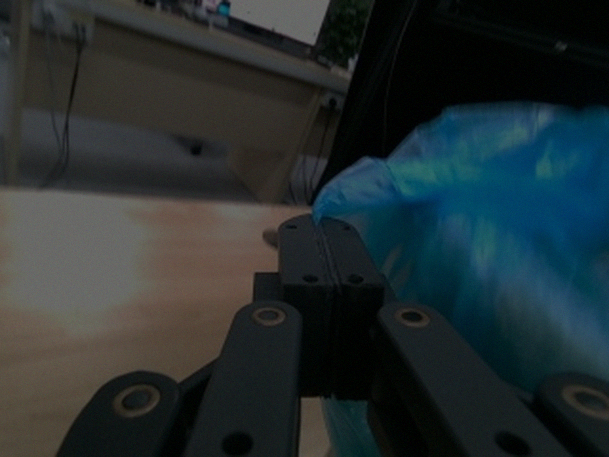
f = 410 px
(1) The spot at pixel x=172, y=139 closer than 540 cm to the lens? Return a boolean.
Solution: true
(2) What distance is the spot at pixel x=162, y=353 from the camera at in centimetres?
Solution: approx. 28 cm
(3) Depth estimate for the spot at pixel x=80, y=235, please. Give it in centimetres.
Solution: approx. 35 cm
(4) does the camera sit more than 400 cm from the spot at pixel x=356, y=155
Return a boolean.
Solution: false
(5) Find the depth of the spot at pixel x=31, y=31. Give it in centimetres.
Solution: approx. 120 cm
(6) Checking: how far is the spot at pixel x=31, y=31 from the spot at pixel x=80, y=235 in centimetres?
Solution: approx. 122 cm
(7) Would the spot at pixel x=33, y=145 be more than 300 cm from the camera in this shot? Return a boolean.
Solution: false
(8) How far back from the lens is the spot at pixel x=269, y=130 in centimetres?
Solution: approx. 190 cm
